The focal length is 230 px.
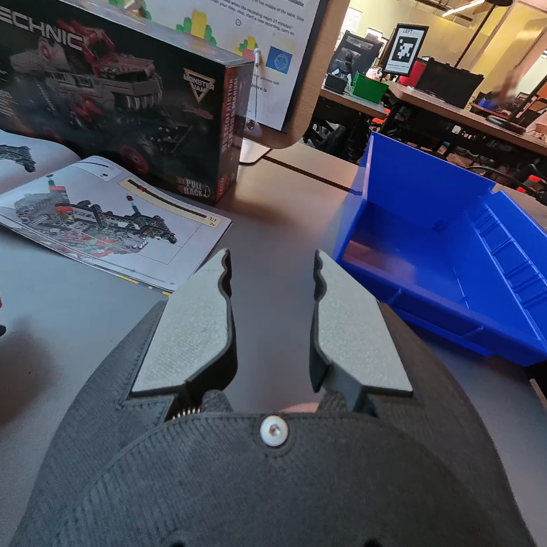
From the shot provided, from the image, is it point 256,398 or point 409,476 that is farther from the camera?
point 256,398

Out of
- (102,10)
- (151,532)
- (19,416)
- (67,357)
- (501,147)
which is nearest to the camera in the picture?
(151,532)

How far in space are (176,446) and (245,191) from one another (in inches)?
13.19

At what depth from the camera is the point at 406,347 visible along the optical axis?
74 millimetres

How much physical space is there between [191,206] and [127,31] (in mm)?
152

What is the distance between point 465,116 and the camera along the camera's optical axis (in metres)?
1.259

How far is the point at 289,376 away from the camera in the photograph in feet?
0.581

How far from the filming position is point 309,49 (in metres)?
0.307

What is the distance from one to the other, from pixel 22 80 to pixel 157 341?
13.68 inches

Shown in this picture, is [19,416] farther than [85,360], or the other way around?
[85,360]

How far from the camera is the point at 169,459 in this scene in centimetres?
4.5

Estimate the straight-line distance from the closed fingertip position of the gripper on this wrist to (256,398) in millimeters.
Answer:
103

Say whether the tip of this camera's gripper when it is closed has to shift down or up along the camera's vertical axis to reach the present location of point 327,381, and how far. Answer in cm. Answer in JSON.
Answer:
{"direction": "down", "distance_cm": 4.8}

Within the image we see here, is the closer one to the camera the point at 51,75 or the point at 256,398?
the point at 256,398

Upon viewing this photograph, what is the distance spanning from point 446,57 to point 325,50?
619.3 cm

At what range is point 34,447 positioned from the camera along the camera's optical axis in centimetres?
11.8

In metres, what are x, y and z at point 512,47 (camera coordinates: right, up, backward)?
(4.581, 4.330, -4.396)

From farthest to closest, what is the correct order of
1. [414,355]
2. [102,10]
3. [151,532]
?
[102,10] > [414,355] > [151,532]

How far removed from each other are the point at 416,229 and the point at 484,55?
697.8 cm

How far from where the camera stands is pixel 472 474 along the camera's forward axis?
4.7cm

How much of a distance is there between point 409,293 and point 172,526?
0.216 m

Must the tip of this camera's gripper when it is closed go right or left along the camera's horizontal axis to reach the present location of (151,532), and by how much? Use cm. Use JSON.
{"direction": "left", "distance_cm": 1.9}

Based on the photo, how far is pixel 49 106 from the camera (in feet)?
0.810

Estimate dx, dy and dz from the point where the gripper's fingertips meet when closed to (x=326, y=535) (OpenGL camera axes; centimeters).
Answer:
(0.9, -5.6, 11.6)

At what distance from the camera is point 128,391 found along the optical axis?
0.200 ft

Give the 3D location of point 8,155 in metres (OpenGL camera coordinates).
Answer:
(-0.269, 0.120, -0.233)

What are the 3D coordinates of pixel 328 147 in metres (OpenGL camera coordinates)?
(0.476, 1.092, -1.993)
